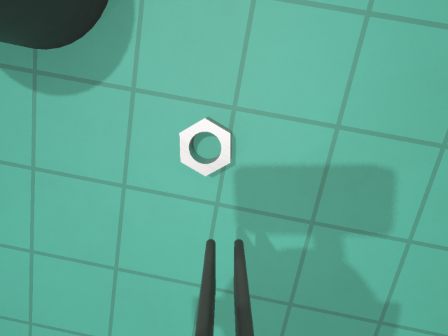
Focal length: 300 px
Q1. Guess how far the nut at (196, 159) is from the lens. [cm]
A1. It's about 15.9 centimeters away.

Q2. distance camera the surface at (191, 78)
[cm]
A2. 15.9 centimeters, roughly.

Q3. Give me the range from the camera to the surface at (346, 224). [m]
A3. It's roughly 0.172 meters from the lens.

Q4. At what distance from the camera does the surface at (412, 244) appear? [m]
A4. The surface at (412, 244) sits about 0.171 meters away.

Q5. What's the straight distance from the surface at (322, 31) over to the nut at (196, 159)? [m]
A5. roughly 0.089 meters

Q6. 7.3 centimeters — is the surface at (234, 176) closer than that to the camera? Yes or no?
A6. no

